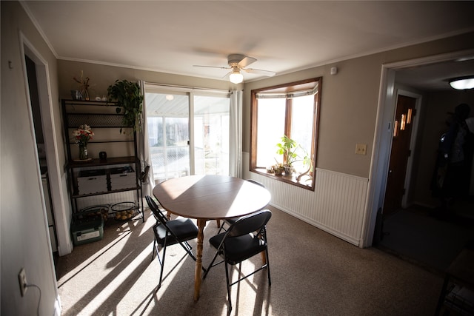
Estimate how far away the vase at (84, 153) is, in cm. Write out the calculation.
Edge pixels: (83, 145), (83, 160)
Actual size: about 20.4 cm
Size in pixels = 160 - 145 = 15 px
Focal length: about 210 px
Distance = focal length * actual size / size in pixels = 210 * 20.4 / 15 = 285.6 cm
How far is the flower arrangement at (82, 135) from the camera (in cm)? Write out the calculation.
Edge pixels: (75, 141), (92, 129)
Actual size: about 28.0 cm
Size in pixels = sqrt((92 - 75)^2 + (141 - 129)^2) = 21 px
Distance = focal length * actual size / size in pixels = 210 * 28.0 / 21 = 280.0 cm
